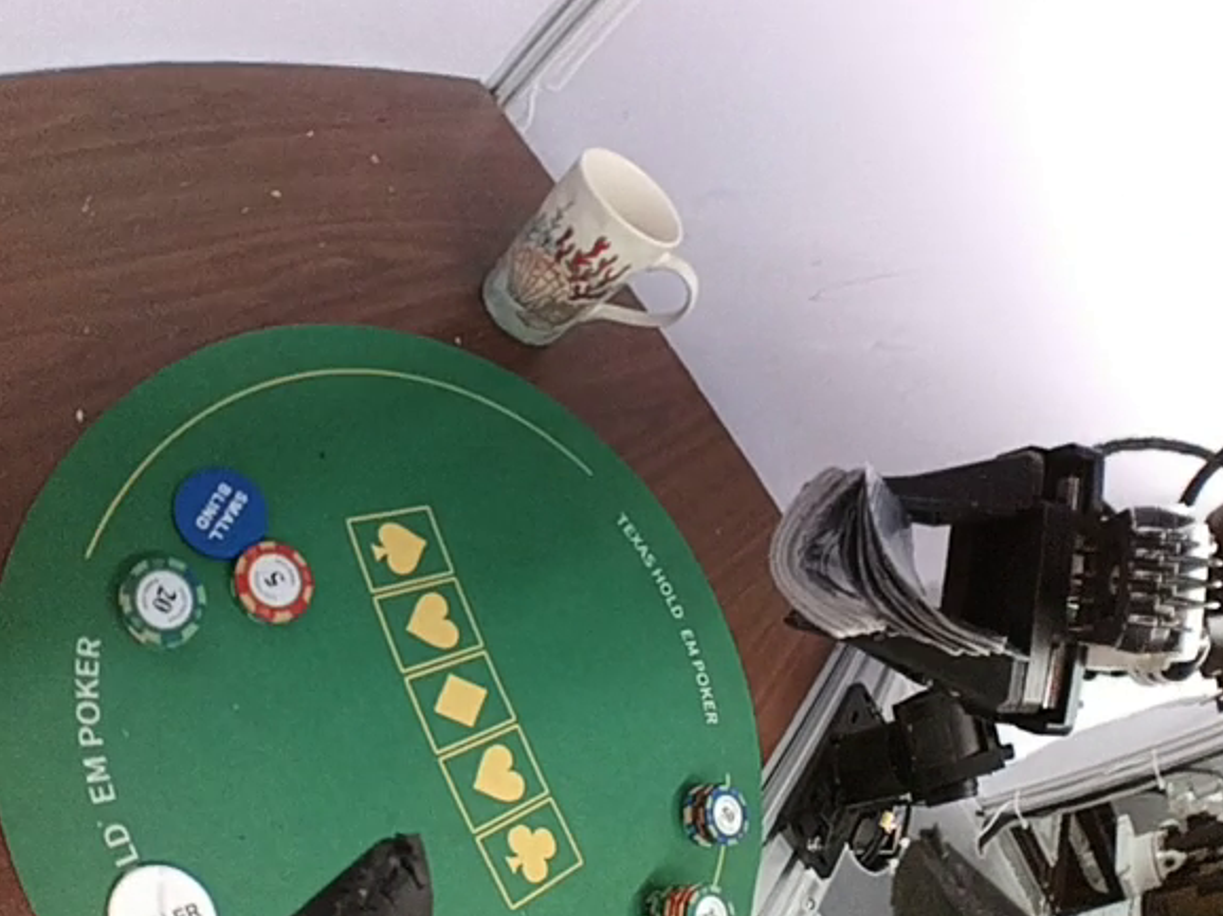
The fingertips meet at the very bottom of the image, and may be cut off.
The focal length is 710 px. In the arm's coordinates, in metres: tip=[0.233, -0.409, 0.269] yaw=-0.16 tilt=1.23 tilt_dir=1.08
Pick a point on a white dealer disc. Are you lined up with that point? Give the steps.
White dealer disc: pixel (159, 912)
Where the gripper would land if it went straight down: (265, 907)
Offset right in the picture: about -0.046 m
Offset up in the picture: about -0.016 m
Picture right, in the arm's axes = (cos(yaw), sin(yaw)) = (cos(-0.16), sin(-0.16)) = (0.987, -0.159)
Picture up, in the arm's axes = (-sin(yaw), cos(yaw)) = (0.159, 0.987)
Move = offset right * picture right + offset up * picture up = -0.046 * (0.987, -0.159) + (-0.016) * (0.159, 0.987) = (-0.048, -0.008) m
New position = tip + move = (0.233, -0.409) + (-0.048, -0.008) = (0.185, -0.417) m
Length of the move = sqrt((-0.048)^2 + (-0.008)^2) = 0.049 m
Lined up (within 0.02 m)? 0.049 >= 0.02, so no
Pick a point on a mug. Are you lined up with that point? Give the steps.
Mug: pixel (606, 225)
Where the gripper would land if it went straight down: (265, 907)
Offset right in the picture: about 0.050 m
Offset up in the picture: about 0.399 m
Picture right, in the arm's axes = (cos(yaw), sin(yaw)) = (cos(-0.16), sin(-0.16)) = (0.987, -0.159)
Picture up, in the arm's axes = (-sin(yaw), cos(yaw)) = (0.159, 0.987)
Move = offset right * picture right + offset up * picture up = 0.050 * (0.987, -0.159) + 0.399 * (0.159, 0.987) = (0.113, 0.386) m
New position = tip + move = (0.233, -0.409) + (0.113, 0.386) = (0.346, -0.023) m
Length of the move = sqrt(0.113^2 + 0.386^2) = 0.402 m
Lined up (within 0.02 m)? 0.402 >= 0.02, so no
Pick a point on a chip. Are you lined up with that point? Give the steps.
Chip: pixel (271, 578)
Where the gripper would land if it went straight down: (265, 907)
Offset right in the picture: about -0.037 m
Offset up in the picture: about 0.147 m
Picture right, in the arm's axes = (cos(yaw), sin(yaw)) = (cos(-0.16), sin(-0.16)) = (0.987, -0.159)
Picture up, in the arm's axes = (-sin(yaw), cos(yaw)) = (0.159, 0.987)
Move = offset right * picture right + offset up * picture up = -0.037 * (0.987, -0.159) + 0.147 * (0.159, 0.987) = (-0.013, 0.151) m
New position = tip + move = (0.233, -0.409) + (-0.013, 0.151) = (0.220, -0.258) m
Length of the move = sqrt((-0.013)^2 + 0.151^2) = 0.152 m
Lined up (within 0.02 m)? 0.152 >= 0.02, so no
